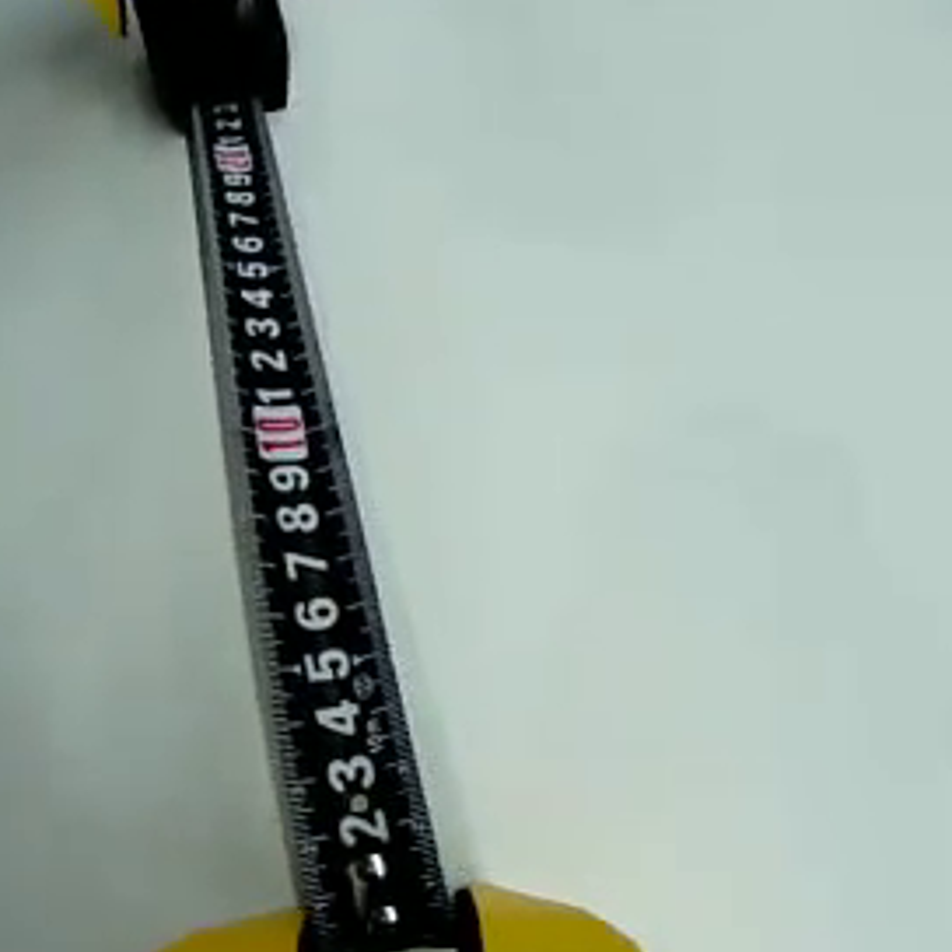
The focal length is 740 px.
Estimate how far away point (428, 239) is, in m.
0.183
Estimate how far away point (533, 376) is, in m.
0.166
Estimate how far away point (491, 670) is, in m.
0.142
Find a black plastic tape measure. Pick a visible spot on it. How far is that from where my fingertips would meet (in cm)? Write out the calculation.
Where the fingertips would meet: at (414, 893), depth ~ 12.5 cm
Black plastic tape measure: at (362, 841), depth ~ 11.8 cm
Forward = object depth - fingertip depth = 11.8 - 12.5 = -0.7 cm
Right of the fingertips ~ -0.9 cm
Down from the fingertips ~ -1.4 cm
Straight-line distance = sqrt(forward**2 + right**2 + down**2) = sqrt((-0.7)**2 + (-0.9)**2 + (-1.4)**2) = 1.8 cm
